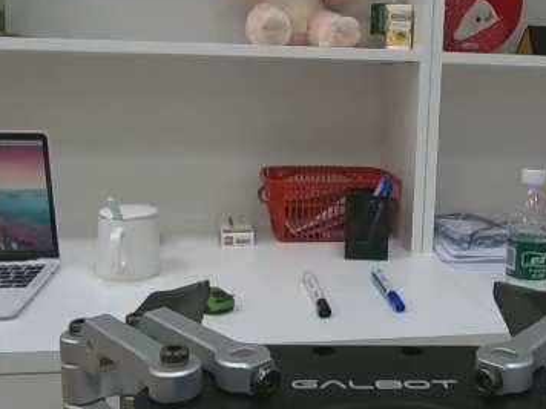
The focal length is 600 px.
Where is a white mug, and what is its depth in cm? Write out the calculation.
Location: (128, 239)
Edges: (128, 204), (128, 281)
Apparent size = 281 - 204 = 77 px
Actual size: about 11.1 cm
Depth = focal length * actual size / apparent size = 600 * 11.1 / 77 = 86.5 cm
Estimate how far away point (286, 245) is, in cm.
106.3
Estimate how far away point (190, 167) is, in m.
1.196
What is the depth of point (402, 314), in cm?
76.2
